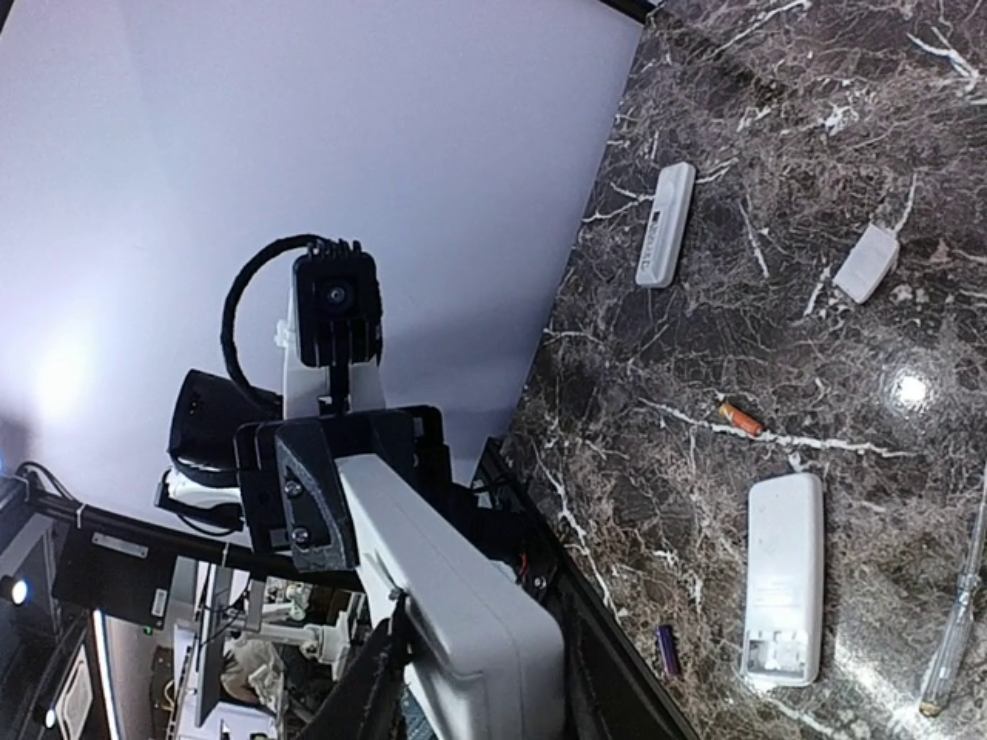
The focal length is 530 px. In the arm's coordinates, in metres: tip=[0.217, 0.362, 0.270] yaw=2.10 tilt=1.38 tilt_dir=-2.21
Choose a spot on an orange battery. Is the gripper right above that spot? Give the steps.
Orange battery: pixel (745, 423)
Going straight down, the gripper lands at: (937, 610)
Error right in the picture: about -0.085 m
Error up in the picture: about 0.171 m
Picture right, in the arm's axes = (cos(yaw), sin(yaw)) = (cos(2.10), sin(2.10)) = (-0.505, 0.863)
Picture up, in the arm's axes = (-sin(yaw), cos(yaw)) = (-0.863, -0.505)
Move = error right * picture right + error up * picture up = -0.085 * (-0.505, 0.863) + 0.171 * (-0.863, -0.505) = (-0.105, -0.160) m
Goal = tip + move = (0.217, 0.362) + (-0.105, -0.160) = (0.112, 0.202) m
Distance to move = sqrt((-0.105)^2 + (-0.160)^2) = 0.191 m
Lined up (within 0.02 m)? 0.191 >= 0.02, so no
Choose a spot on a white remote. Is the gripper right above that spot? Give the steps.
White remote: pixel (782, 623)
Going straight down, the gripper lands at: (937, 610)
Error right in the picture: about -0.093 m
Error up in the picture: about 0.027 m (measured parallel to the ground, though from here the point appears below the landing spot)
Picture right, in the arm's axes = (cos(yaw), sin(yaw)) = (cos(2.10), sin(2.10)) = (-0.505, 0.863)
Picture up, in the arm's axes = (-sin(yaw), cos(yaw)) = (-0.863, -0.505)
Move = error right * picture right + error up * picture up = -0.093 * (-0.505, 0.863) + 0.027 * (-0.863, -0.505) = (0.024, -0.094) m
Goal = tip + move = (0.217, 0.362) + (0.024, -0.094) = (0.241, 0.268) m
Distance to move = sqrt(0.024^2 + (-0.094)^2) = 0.097 m
Lined up (within 0.02 m)? 0.097 >= 0.02, so no
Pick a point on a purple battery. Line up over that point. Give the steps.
Purple battery: pixel (666, 643)
Going straight down, the gripper lands at: (937, 610)
Error right in the picture: about -0.211 m
Error up in the picture: about 0.042 m (measured parallel to the ground, though from here the point appears below the landing spot)
Picture right, in the arm's axes = (cos(yaw), sin(yaw)) = (cos(2.10), sin(2.10)) = (-0.505, 0.863)
Picture up, in the arm's axes = (-sin(yaw), cos(yaw)) = (-0.863, -0.505)
Move = error right * picture right + error up * picture up = -0.211 * (-0.505, 0.863) + 0.042 * (-0.863, -0.505) = (0.070, -0.203) m
Goal = tip + move = (0.217, 0.362) + (0.070, -0.203) = (0.287, 0.159) m
Distance to move = sqrt(0.070^2 + (-0.203)^2) = 0.215 m
Lined up before moving (within 0.02 m)? 0.215 >= 0.02, so no
